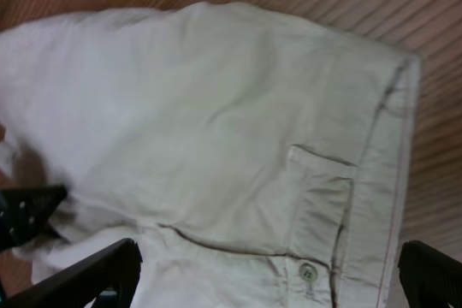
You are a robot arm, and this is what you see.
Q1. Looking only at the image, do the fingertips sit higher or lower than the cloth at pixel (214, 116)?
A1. lower

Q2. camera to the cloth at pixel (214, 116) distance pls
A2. 26.5 cm

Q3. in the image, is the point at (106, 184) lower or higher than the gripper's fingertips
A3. higher

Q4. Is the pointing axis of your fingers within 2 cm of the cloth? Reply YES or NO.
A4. NO

